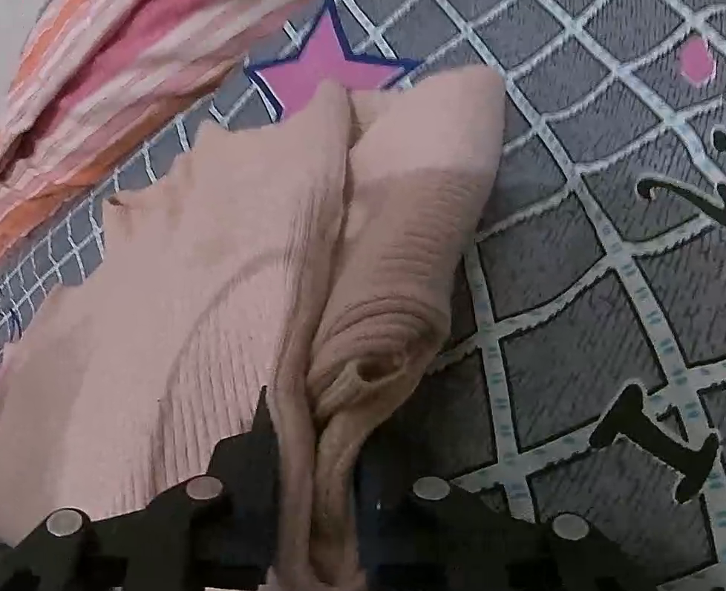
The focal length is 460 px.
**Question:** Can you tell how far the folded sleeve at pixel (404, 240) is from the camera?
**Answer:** 11.5 cm

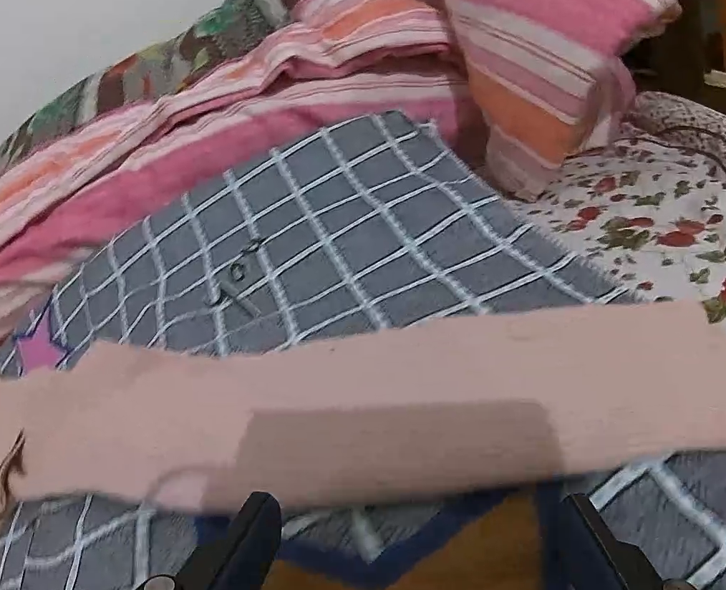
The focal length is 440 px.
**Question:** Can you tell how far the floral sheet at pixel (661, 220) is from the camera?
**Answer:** 21.7 cm

